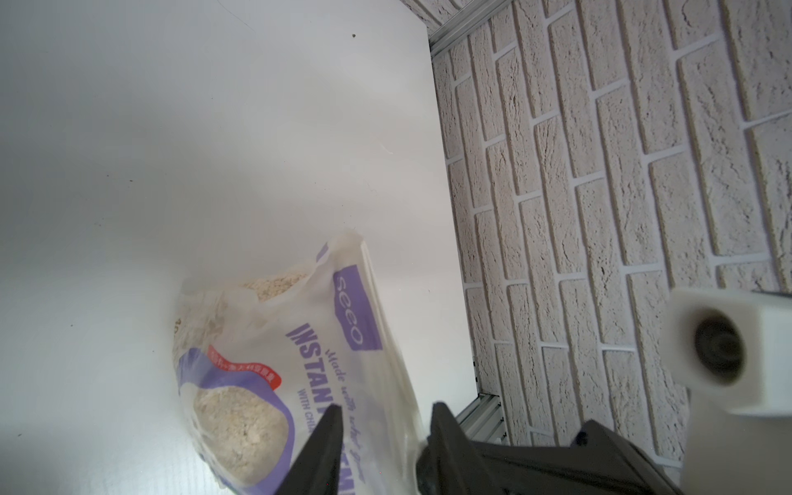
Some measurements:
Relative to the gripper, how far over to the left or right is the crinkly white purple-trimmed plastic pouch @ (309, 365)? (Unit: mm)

38 millimeters left

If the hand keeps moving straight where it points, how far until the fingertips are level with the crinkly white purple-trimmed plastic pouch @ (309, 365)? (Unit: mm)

31 millimeters

